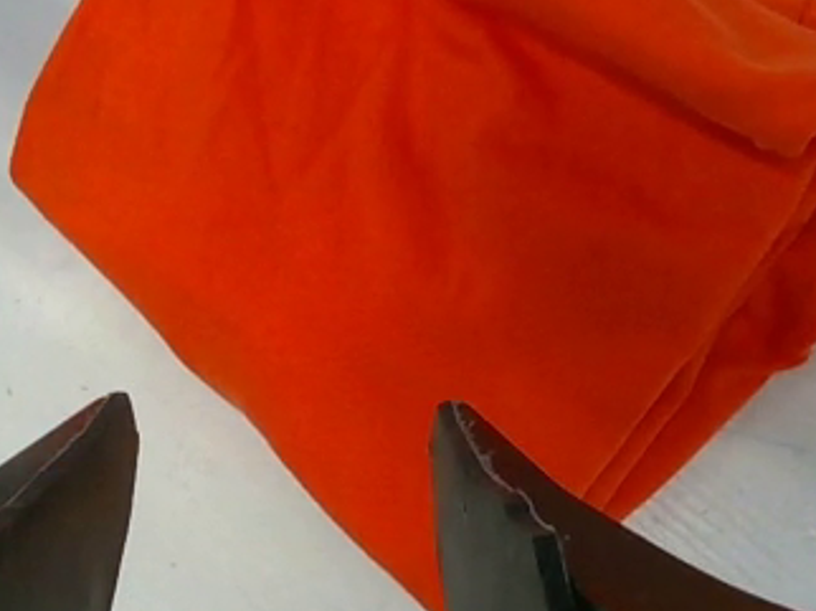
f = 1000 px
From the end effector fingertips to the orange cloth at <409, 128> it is 14 cm.
